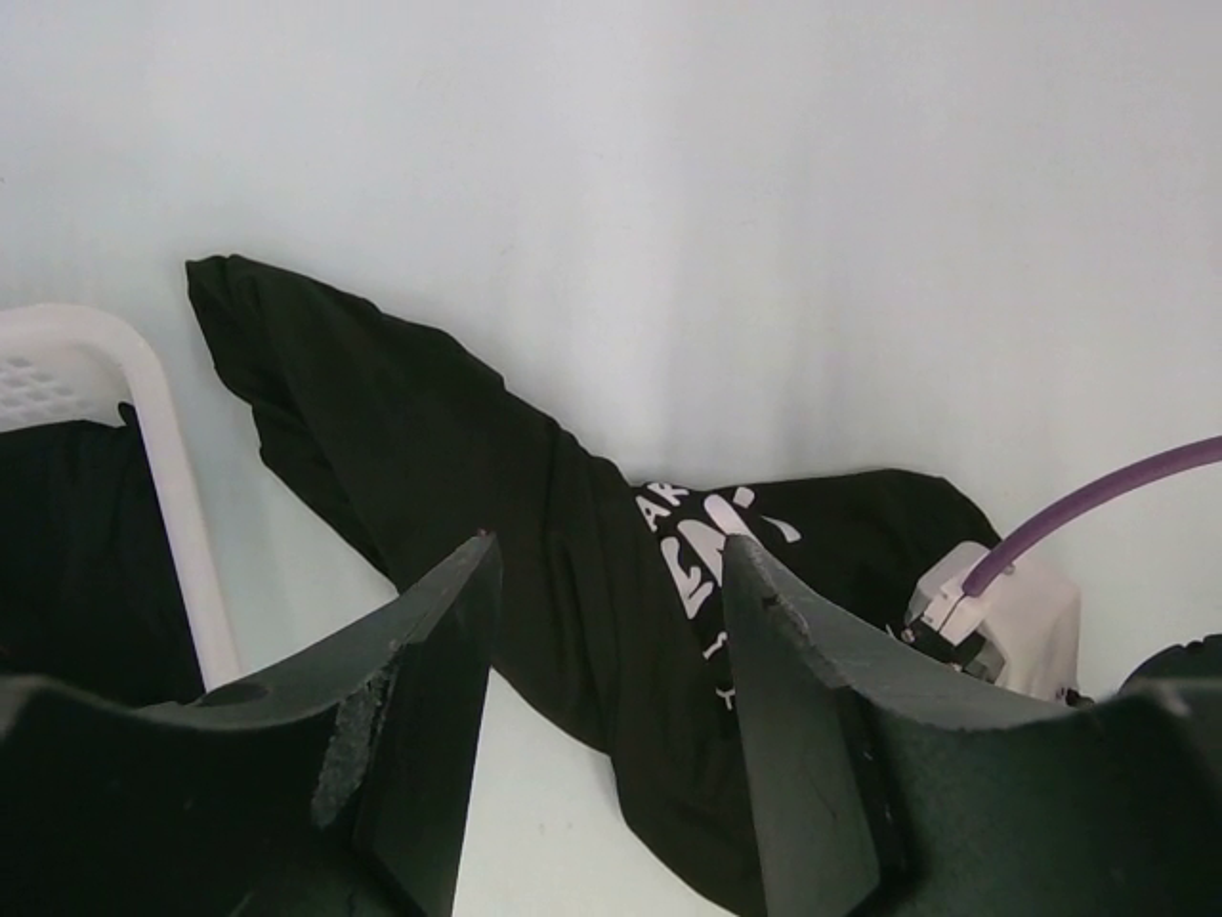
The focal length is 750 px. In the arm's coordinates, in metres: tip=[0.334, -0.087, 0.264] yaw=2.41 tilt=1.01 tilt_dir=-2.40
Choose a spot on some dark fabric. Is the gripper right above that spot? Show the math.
Dark fabric: at (90, 600)
Where the gripper would land: (542, 556)
Gap right in the image ≈ -0.186 m
Gap up in the image ≈ -0.017 m
Image right, in the arm's axes = (cos(yaw), sin(yaw)) = (cos(2.41), sin(2.41)) = (-0.744, 0.668)
Image up, in the arm's axes = (-sin(yaw), cos(yaw)) = (-0.668, -0.744)
Move = gap right · image right + gap up · image up = -0.186 · (-0.744, 0.668) + (-0.017) · (-0.668, -0.744) = (0.150, -0.112) m
Goal = tip + move = (0.334, -0.087) + (0.150, -0.112) = (0.484, -0.199) m
Distance to move = √(0.150² + (-0.112)²) = 0.187 m
Lined up (within 0.02 m)? 0.187 ≥ 0.02, so no
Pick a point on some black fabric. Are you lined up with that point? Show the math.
Black fabric: at (392, 430)
Where the gripper would land: (542, 556)
Gap right in the image ≈ -0.074 m
Gap up in the image ≈ 0.061 m
Image right, in the arm's axes = (cos(yaw), sin(yaw)) = (cos(2.41), sin(2.41)) = (-0.744, 0.668)
Image up, in the arm's axes = (-sin(yaw), cos(yaw)) = (-0.668, -0.744)
Move = gap right · image right + gap up · image up = -0.074 · (-0.744, 0.668) + 0.061 · (-0.668, -0.744) = (0.014, -0.095) m
Goal = tip + move = (0.334, -0.087) + (0.014, -0.095) = (0.348, -0.182) m
Distance to move = √(0.014² + (-0.095)²) = 0.096 m
Lined up (within 0.02 m)? 0.096 ≥ 0.02, so no
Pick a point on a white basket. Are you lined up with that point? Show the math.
White basket: at (73, 362)
Where the gripper would land: (542, 556)
Gap right in the image ≈ -0.188 m
Gap up in the image ≈ 0.077 m
Image right, in the arm's axes = (cos(yaw), sin(yaw)) = (cos(2.41), sin(2.41)) = (-0.744, 0.668)
Image up, in the arm's axes = (-sin(yaw), cos(yaw)) = (-0.668, -0.744)
Move = gap right · image right + gap up · image up = -0.188 · (-0.744, 0.668) + 0.077 · (-0.668, -0.744) = (0.088, -0.183) m
Goal = tip + move = (0.334, -0.087) + (0.088, -0.183) = (0.422, -0.270) m
Distance to move = √(0.088² + (-0.183)²) = 0.203 m
Lined up (within 0.02 m)? 0.203 ≥ 0.02, so no
